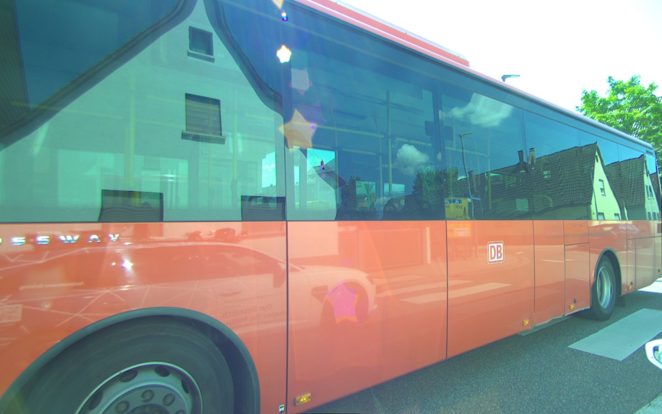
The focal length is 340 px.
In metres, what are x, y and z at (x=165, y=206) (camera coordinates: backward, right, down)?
(-1.67, -0.83, -0.01)

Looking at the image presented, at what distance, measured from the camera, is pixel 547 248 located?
4014 millimetres

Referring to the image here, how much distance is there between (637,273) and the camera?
5.93m

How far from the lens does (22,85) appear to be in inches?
119

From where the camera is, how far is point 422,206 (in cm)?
290

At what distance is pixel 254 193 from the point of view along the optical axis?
6.55 feet

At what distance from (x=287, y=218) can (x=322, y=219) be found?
266 millimetres

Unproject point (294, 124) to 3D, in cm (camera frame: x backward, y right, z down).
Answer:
(-214, -24, -51)

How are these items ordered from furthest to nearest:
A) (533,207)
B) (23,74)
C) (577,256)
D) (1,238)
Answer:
(577,256) → (533,207) → (23,74) → (1,238)

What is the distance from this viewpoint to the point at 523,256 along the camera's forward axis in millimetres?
3698

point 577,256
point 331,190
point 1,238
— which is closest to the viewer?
point 1,238

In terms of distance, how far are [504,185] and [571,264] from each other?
69.5 inches

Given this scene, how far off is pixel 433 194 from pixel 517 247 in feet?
4.81

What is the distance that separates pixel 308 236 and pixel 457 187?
1605 mm

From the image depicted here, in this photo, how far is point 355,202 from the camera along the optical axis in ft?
7.51

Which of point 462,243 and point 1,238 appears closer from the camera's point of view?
point 1,238

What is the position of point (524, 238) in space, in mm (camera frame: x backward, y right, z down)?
(-3716, 2086, 303)

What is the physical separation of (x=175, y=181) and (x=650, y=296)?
324 inches

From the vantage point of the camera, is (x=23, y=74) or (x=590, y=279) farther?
(x=590, y=279)

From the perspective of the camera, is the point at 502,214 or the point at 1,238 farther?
the point at 502,214

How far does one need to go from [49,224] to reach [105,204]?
8.5 inches

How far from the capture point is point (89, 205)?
1.55 m

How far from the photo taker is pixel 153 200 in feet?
5.60
